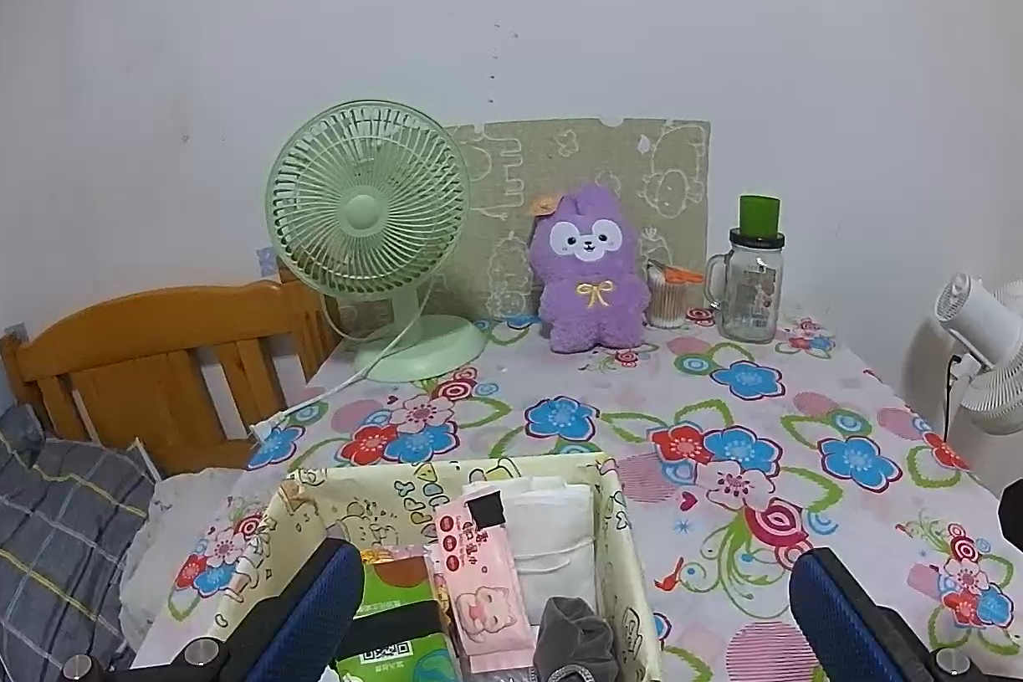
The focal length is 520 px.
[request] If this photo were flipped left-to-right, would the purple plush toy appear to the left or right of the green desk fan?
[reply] left
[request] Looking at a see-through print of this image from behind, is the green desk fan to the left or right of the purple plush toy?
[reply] right
